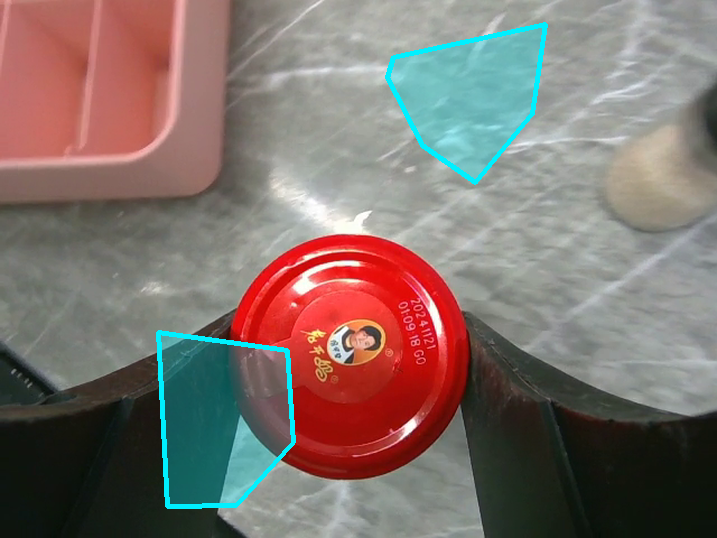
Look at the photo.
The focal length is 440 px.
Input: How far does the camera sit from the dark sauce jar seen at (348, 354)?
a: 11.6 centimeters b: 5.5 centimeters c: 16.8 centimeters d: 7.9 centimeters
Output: a
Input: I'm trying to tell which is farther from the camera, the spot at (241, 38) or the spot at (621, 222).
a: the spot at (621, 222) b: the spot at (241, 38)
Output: b
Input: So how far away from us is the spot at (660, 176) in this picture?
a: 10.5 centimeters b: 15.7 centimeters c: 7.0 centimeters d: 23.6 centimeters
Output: d
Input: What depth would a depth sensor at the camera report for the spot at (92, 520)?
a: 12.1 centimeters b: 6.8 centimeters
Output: b
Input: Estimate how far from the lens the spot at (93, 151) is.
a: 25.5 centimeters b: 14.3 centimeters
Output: a
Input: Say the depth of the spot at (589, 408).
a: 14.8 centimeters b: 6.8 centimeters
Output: b
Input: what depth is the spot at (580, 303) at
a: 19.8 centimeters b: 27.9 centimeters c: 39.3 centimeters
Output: b
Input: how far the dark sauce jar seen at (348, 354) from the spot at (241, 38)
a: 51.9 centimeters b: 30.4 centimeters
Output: b
